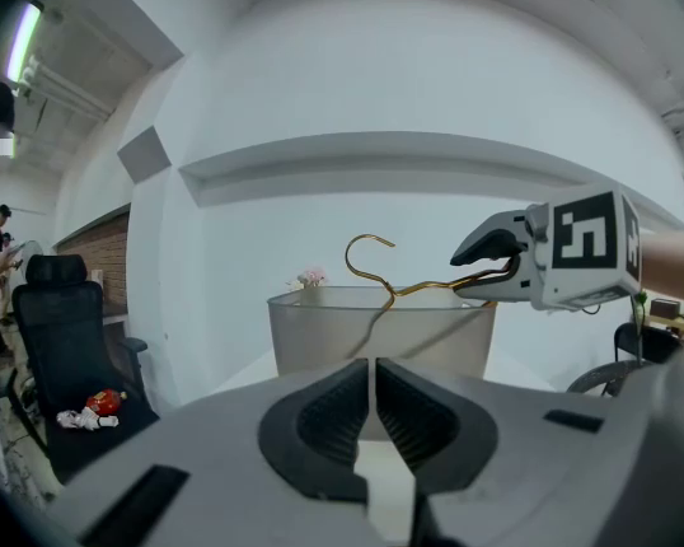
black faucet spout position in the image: No black faucet spout in view
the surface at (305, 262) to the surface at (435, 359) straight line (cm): 59
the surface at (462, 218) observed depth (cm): 62
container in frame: Yes
